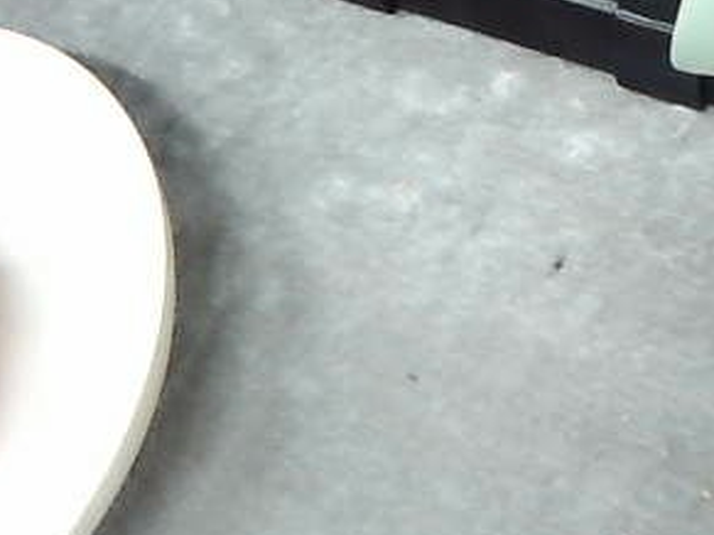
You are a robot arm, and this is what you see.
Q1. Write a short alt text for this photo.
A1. Round white object on a grey surface

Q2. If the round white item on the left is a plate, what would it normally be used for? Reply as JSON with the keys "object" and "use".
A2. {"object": "plate", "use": "holding or serving food"}

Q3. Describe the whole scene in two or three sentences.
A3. A mottled grey surface with a few small dark specks fills most of the view. A round white object, which looks like a plate or a disc, is partly visible on the left and casts a shadow. In the top right corner there is part of a black object with a pale green piece next to it.

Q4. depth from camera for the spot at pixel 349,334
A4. 27.2 cm

